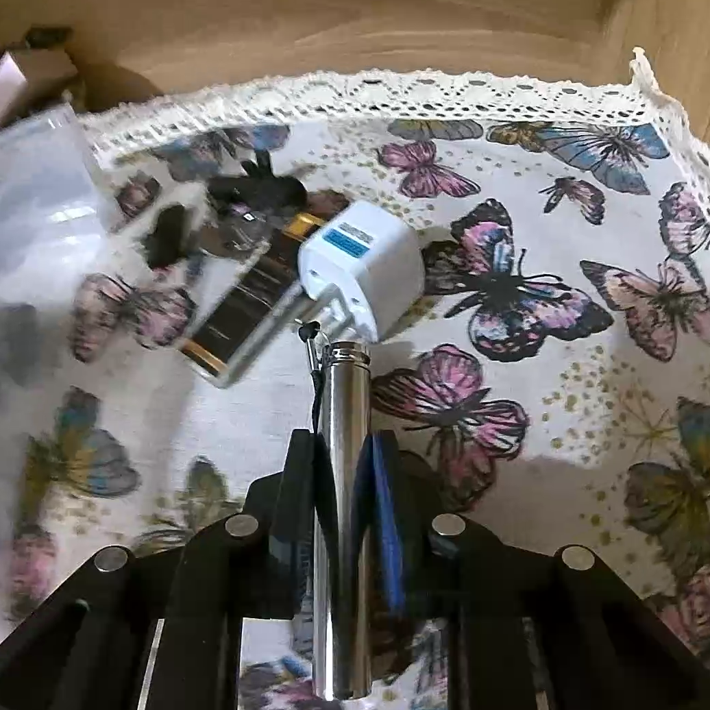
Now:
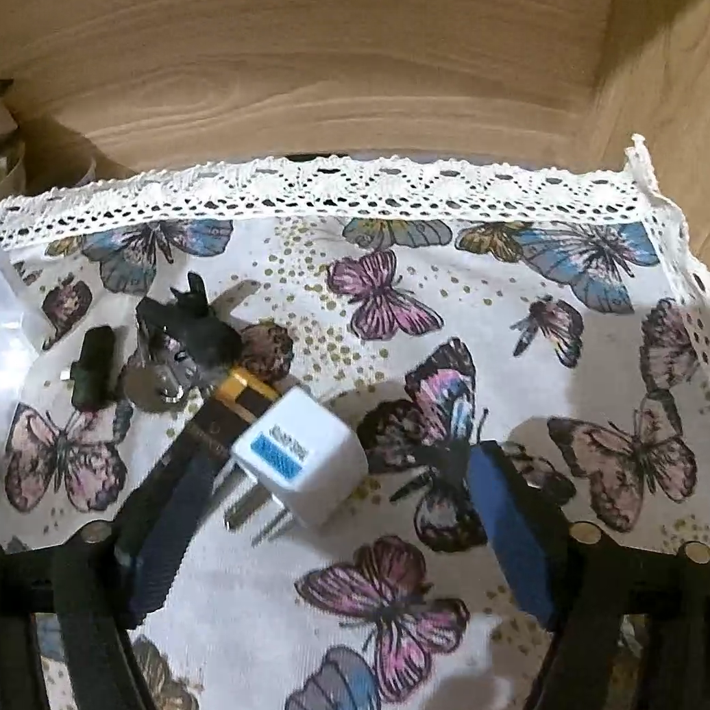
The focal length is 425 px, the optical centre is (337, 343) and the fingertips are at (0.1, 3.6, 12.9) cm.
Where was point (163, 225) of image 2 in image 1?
[227, 130]
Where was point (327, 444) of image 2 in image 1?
[391, 232]
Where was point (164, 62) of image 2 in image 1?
[213, 7]
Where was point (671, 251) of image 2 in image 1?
[678, 141]
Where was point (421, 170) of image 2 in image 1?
[452, 80]
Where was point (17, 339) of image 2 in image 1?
[88, 224]
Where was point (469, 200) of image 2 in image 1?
[496, 105]
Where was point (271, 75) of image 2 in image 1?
[311, 15]
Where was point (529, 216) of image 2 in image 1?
[549, 117]
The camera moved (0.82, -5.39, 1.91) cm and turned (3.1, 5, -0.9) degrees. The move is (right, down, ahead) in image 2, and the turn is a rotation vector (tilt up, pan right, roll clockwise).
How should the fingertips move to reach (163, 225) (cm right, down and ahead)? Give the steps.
Same point in image 1: (227, 130)
Lens distortion: too large to triangulate
Estimated depth: about 20.7 cm
Right of the camera: about -9.3 cm
Down from the camera: about -6.3 cm
Offset = (right, down, depth) - fingertips = (-9.3, -6.3, 20.7) - (0.1, 3.6, 12.9) = (-9.4, -9.9, 7.8) cm
Between the fingers? no
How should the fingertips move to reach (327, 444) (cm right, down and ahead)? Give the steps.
Same point in image 1: (391, 232)
Lens distortion: small
Corrected for the turn = (391, 232) rotated by (-3.1, -5, 0.9) degrees = (355, 258)
Disparity in y = 258 - 444 = -186 px
Pixels from centre = 258 - 343 = -85 px
Depth = (focal length * move down - pixels from centre * move ahead) / disparity = (425 * (-5.39) - (-85) * 1.91) / (-186) = (-2290.75 - (-162.35)) / (-186) = -2128.4 / (-186) = 11.4 cm
Right of the camera = (x - centre x) * depth / focal length = (327 - 337) * 11.4 / 425 = -0.3 cm
Down from the camera = (y - centre y) * depth / focal length = (444 - 343) * 11.4 / 425 = 2.7 cm
Offset = (right, down, depth) - fingertips = (-0.3, 2.7, 11.4) - (0.1, 3.6, 12.9) = (-0.4, -0.9, -1.5) cm
Between the fingers? maybe
